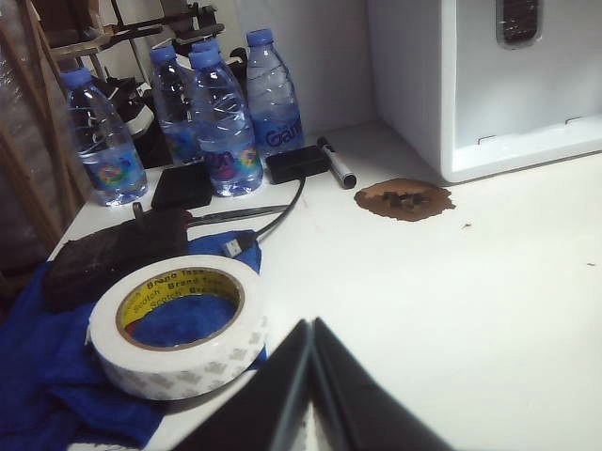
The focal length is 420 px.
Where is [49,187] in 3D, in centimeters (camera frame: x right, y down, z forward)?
(-101.5, -15.8, 168.3)

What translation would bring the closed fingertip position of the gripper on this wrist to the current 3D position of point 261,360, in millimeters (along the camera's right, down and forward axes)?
(-22, 49, 182)

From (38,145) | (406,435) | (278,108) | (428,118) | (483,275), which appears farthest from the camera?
(38,145)

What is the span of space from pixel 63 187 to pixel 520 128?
1.764 meters

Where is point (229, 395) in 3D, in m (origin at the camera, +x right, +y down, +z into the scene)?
(-0.052, 0.110, 0.280)

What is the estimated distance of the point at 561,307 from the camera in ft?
0.960

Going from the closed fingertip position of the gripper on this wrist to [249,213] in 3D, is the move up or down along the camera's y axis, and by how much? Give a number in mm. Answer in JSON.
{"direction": "up", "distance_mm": 60}

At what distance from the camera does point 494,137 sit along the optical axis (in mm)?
477

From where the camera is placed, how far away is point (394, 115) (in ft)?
1.904

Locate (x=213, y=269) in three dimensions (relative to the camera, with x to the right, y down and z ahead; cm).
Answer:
(-7.3, 3.2, 33.0)

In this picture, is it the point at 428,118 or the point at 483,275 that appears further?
the point at 428,118

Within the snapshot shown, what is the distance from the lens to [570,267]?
321mm

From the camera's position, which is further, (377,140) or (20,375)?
(377,140)

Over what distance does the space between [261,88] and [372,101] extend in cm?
19.8

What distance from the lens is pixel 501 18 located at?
373 millimetres

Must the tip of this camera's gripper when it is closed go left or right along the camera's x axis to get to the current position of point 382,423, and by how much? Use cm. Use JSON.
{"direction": "right", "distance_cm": 2.5}

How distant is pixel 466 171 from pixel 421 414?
0.276 metres

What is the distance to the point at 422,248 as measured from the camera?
37.3cm

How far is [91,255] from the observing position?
0.356 meters

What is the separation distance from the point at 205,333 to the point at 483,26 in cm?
35.6

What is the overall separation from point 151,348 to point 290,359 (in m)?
0.191

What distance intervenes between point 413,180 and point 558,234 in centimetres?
16.3

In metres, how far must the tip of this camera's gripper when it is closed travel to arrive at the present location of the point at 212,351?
0.159

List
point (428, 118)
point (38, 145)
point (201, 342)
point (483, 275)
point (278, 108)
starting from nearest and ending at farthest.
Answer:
point (201, 342) < point (483, 275) < point (428, 118) < point (278, 108) < point (38, 145)

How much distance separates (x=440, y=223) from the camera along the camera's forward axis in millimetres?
402

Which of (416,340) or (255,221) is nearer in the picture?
(416,340)

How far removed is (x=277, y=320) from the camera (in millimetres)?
331
